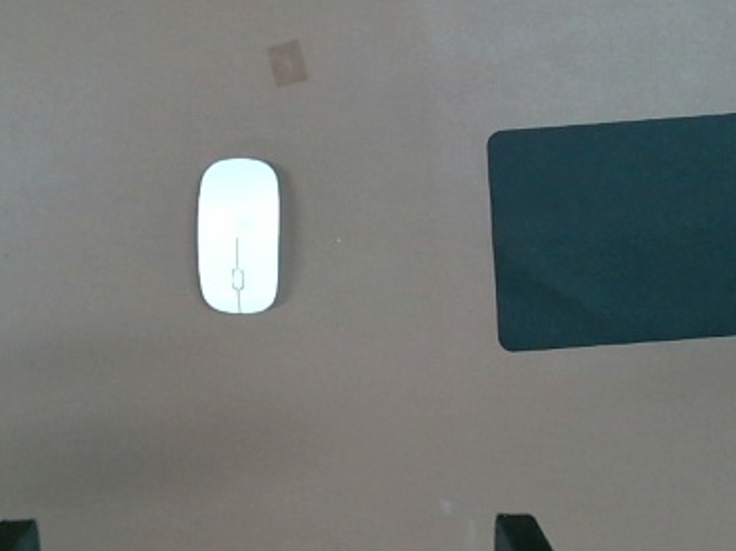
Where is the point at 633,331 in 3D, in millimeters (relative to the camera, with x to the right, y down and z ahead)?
(197, 41, 586)

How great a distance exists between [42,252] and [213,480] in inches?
8.47

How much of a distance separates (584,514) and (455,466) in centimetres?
10.6

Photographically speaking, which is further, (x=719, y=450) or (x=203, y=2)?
(x=719, y=450)

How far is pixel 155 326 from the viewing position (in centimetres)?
57.0

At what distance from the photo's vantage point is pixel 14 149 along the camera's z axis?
21.49 inches

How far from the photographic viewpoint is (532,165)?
1.853 feet

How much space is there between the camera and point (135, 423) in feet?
1.900

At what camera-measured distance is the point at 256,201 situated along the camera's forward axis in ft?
1.790

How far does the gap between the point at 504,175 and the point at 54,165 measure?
0.330 m

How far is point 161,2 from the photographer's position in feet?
1.758

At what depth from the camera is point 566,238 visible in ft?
1.882

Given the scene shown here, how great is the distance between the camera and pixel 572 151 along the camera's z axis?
0.565 metres

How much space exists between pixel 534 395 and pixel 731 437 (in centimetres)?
15.3

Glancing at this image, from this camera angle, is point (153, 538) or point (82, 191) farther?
point (153, 538)

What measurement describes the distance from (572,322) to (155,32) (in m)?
0.372

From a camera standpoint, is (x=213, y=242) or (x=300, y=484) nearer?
(x=213, y=242)

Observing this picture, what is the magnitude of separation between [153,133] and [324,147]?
0.125 metres

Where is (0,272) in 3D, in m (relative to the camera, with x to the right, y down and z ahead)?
(-0.275, -0.002, 0.558)

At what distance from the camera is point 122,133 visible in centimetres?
54.8

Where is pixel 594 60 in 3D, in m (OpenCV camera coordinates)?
(0.162, -0.155, 0.556)
